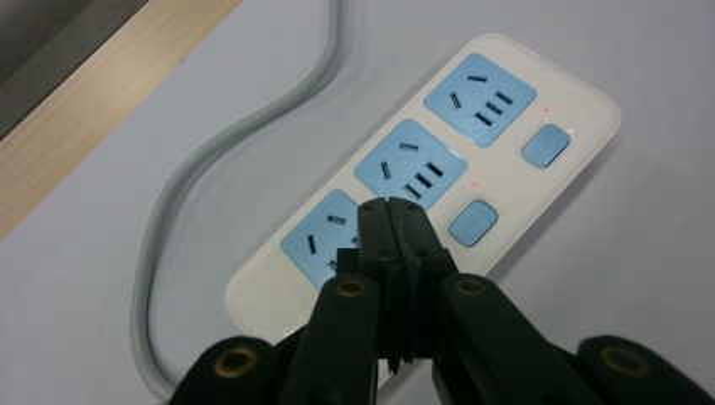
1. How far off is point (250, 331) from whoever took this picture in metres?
about 0.14 m
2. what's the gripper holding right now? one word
nothing
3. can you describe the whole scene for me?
a black gripper with its jaws closed is over a white power strip with light blue sockets and buttons, lying on a pale surface. a grey cable curves along the left side, and there's a strip of light wood in the top left corner. two small red lights are visible near the blue buttons.
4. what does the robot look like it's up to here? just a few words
reaching toward a power strip
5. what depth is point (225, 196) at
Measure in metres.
about 0.19 m
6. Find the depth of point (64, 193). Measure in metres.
about 0.22 m
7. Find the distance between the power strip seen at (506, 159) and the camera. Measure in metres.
about 0.14 m
